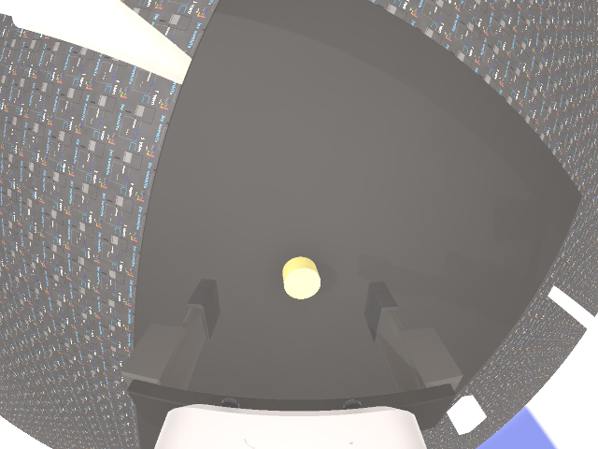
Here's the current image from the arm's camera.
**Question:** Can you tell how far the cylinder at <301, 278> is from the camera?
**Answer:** 10.2 inches

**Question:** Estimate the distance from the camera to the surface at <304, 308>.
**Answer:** 11.9 inches

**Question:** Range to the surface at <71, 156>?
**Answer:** 29.5 inches

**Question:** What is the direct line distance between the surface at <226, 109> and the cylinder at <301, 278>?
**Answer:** 6.7 inches

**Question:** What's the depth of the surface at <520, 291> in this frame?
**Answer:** 14.2 inches

